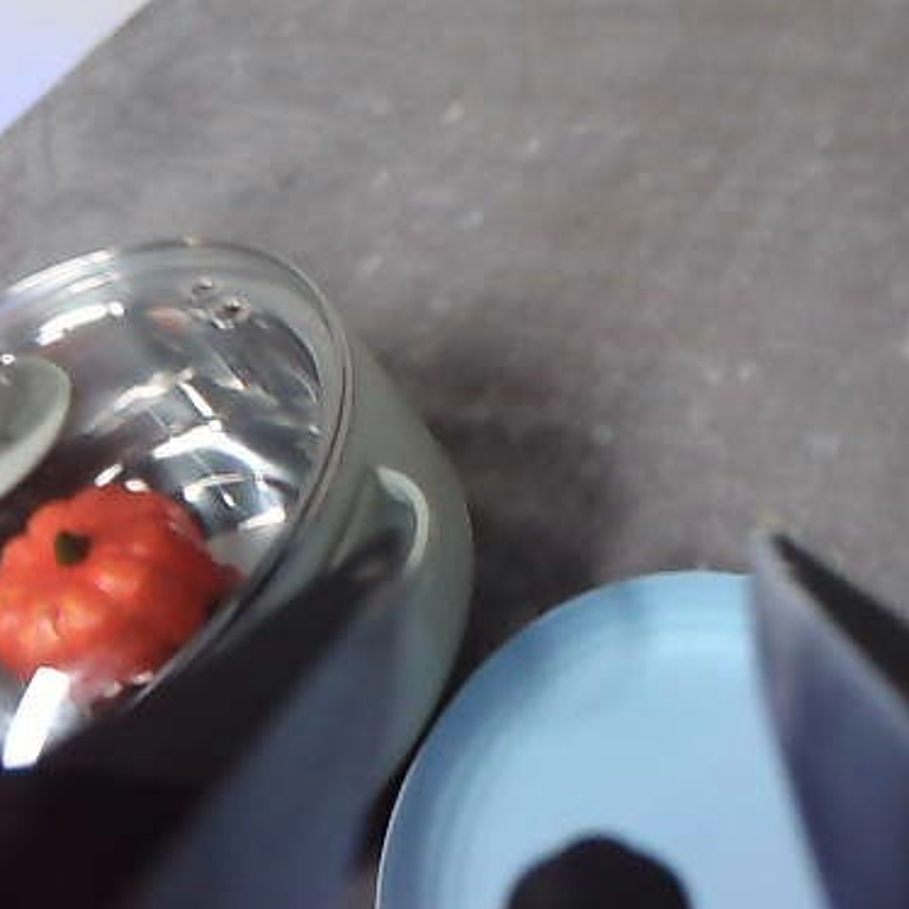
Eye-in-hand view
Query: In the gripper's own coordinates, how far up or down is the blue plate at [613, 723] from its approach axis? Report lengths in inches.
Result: Down by 8.1 inches
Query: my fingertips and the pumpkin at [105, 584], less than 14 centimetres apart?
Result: No
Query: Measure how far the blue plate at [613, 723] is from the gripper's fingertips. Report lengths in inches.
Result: 11.6 inches
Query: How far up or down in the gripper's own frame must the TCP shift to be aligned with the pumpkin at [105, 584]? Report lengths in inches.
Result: Down by 5.8 inches
